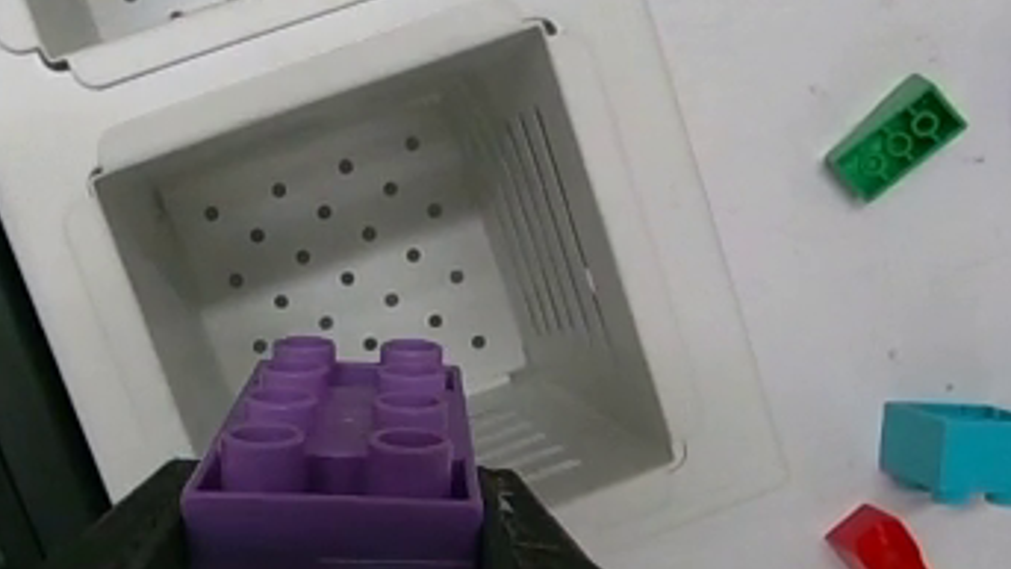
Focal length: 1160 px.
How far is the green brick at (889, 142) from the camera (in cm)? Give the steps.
True span ~ 3.3 cm
Edges: (844, 181), (943, 97)
Span in pixels = sqrt((943 - 844)**2 + (181 - 97)**2) = 130 px
Depth = focal length * true span / span in pixels = 1160 * 3.3 / 130 = 29.4 cm
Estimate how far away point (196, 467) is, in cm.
14.3
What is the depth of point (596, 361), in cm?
22.2
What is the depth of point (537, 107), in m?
0.201
